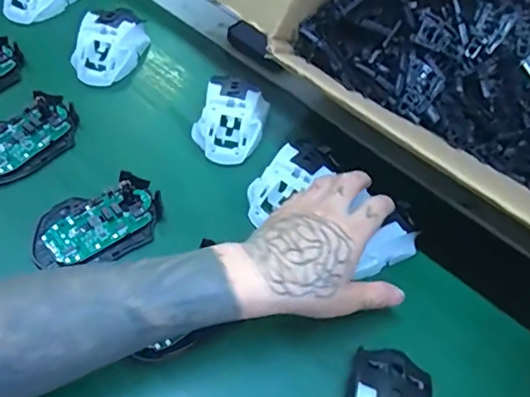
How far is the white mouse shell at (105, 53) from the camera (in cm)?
55.7
